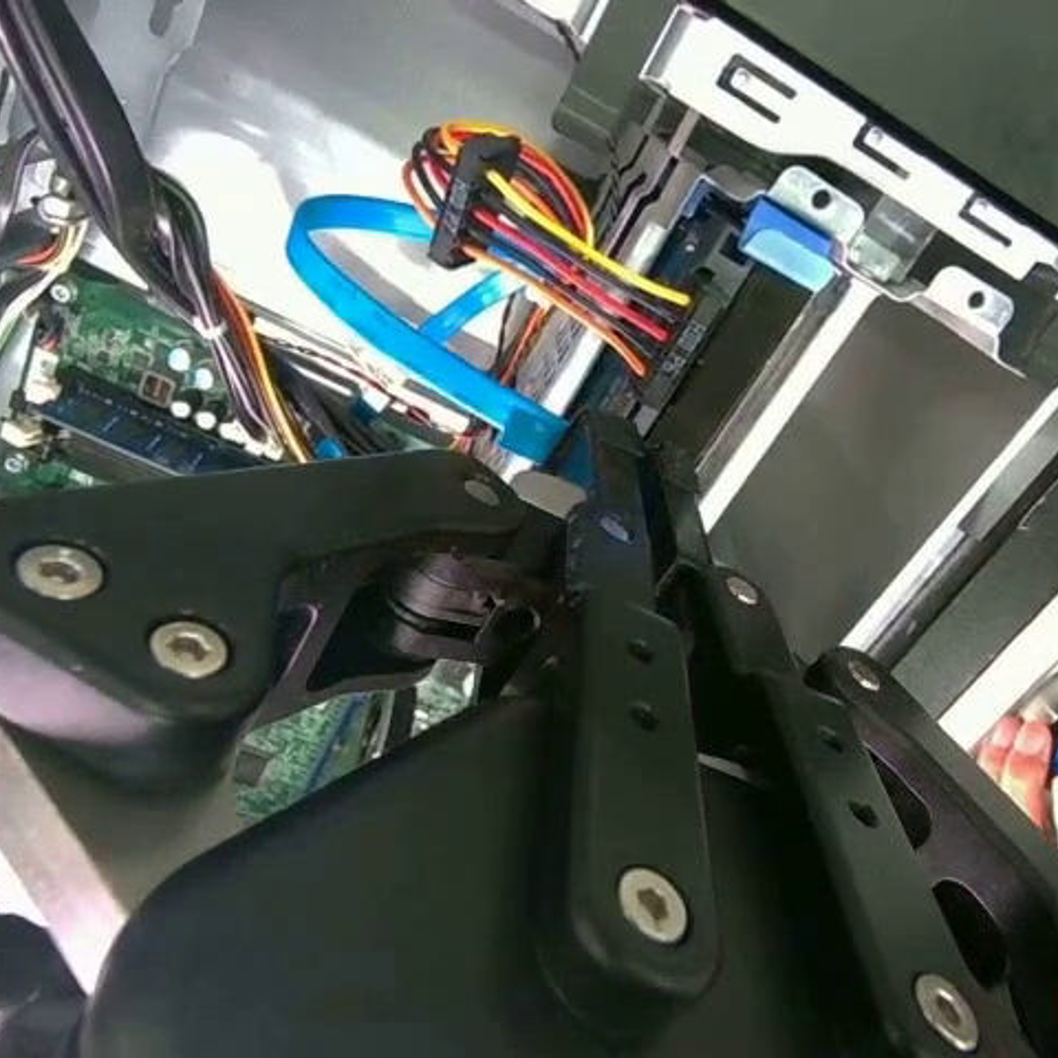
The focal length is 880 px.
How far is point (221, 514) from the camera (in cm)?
8.5
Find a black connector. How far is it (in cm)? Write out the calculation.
Location: (486, 155)
Edges: (437, 263), (500, 137)
Size in pixels = sqrt((500 - 437)^2 + (263 - 137)^2) = 141 px
Real size: about 2.6 cm
Distance from the camera = focal length * real size / size in pixels = 880 * 2.6 / 141 = 16.2 cm
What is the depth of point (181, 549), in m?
0.078
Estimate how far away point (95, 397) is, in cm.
30.5
